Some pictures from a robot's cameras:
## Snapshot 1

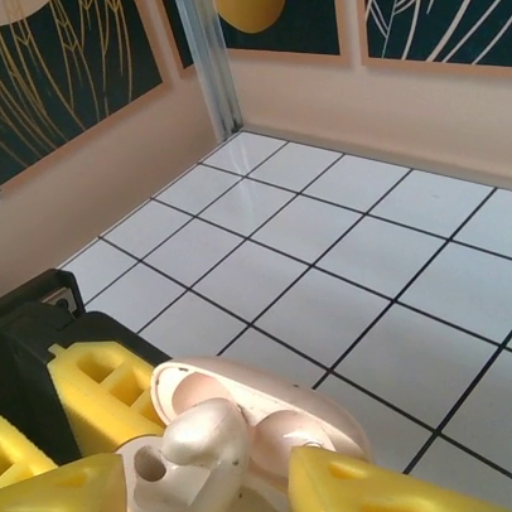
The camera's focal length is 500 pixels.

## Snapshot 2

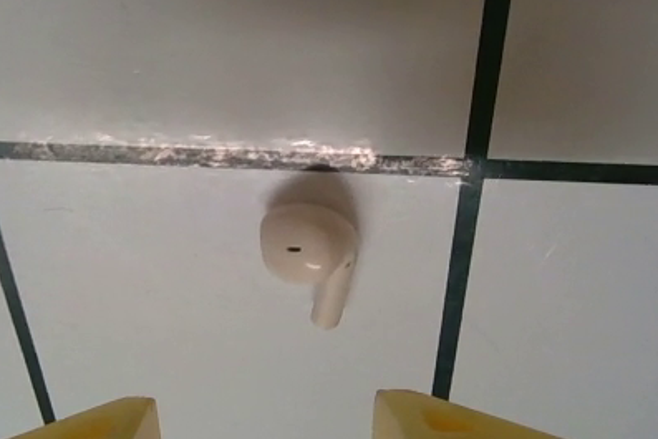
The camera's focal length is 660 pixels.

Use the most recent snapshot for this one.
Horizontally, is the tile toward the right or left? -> Left
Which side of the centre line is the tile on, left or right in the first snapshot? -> Right
